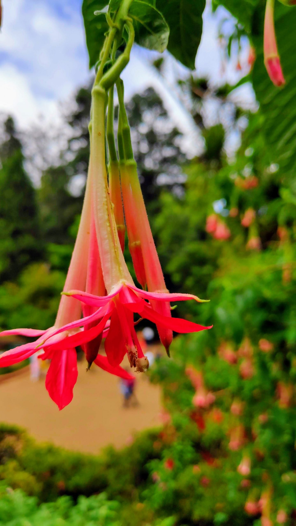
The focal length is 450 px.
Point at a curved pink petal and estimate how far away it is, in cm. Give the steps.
Location: (165, 295)
Opposite edges: (128, 287), (207, 301)
Apparent size = sqrt((207 - 128)**2 + (301 - 287)**2) = 80 px
True size ~ 2.1 cm
Distance from the camera = focal length * true size / apparent size = 450 * 2.1 / 80 = 11.8 cm
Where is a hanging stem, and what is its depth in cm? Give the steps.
Location: (111, 128)
Opposite edges: (111, 86), (111, 161)
Apparent size = 161 - 86 = 75 px
True size ~ 2.3 cm
Distance from the camera = focal length * true size / apparent size = 450 * 2.3 / 75 = 13.8 cm
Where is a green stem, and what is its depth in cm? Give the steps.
Location: (124, 122)
Opposite edges: (119, 78), (129, 159)
Apparent size = sqrt((129 - 119)**2 + (159 - 78)**2) = 82 px
True size ~ 2.6 cm
Distance from the camera = focal length * true size / apparent size = 450 * 2.6 / 82 = 14.3 cm
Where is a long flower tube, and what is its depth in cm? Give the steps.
Location: (117, 274)
Opposite edges: (94, 87), (138, 371)
Apparent size = sqrt((138 - 94)**2 + (371 - 87)**2) = 287 px
True size ~ 7.9 cm
Distance from the camera = focal length * true size / apparent size = 450 * 7.9 / 287 = 12.4 cm
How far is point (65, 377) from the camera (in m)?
0.125
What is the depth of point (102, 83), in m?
0.122
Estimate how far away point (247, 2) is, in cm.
15.8
